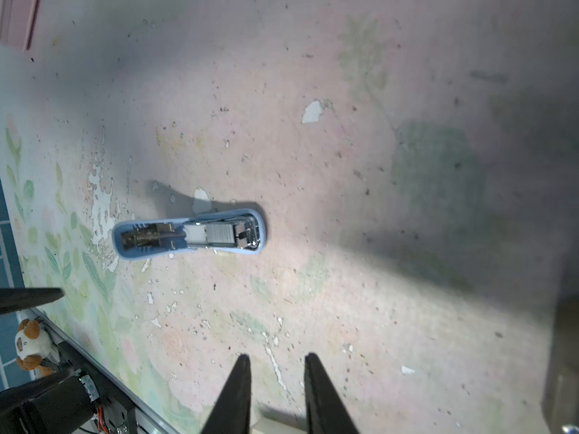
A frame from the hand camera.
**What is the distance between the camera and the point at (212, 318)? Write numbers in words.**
Twenty centimetres.

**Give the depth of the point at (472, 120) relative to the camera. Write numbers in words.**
Ten centimetres.

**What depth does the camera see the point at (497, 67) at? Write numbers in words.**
Ten centimetres.

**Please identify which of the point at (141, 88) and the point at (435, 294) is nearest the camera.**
The point at (435, 294).

